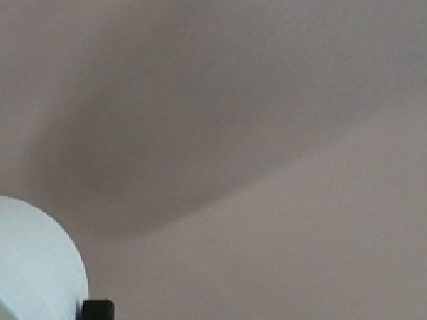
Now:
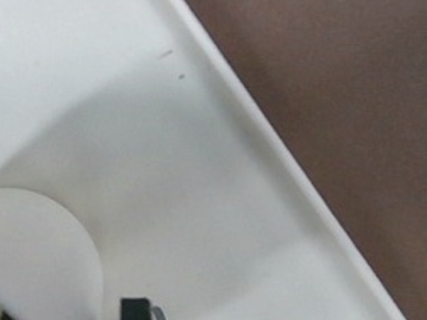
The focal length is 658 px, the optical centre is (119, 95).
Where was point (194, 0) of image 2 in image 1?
out of view
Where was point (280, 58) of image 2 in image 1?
out of view
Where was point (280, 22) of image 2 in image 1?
out of view
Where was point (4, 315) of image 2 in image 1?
on the gripper
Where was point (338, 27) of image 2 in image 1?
out of view
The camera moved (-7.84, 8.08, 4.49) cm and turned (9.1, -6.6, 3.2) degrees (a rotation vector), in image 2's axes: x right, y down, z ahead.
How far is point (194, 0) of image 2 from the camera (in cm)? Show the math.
Match in image 1: out of view, so can't triangulate
Estimated depth ≈ 19.5 cm
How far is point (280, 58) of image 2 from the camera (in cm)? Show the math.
Match in image 1: out of view, so can't triangulate
Estimated depth ≈ 19.4 cm
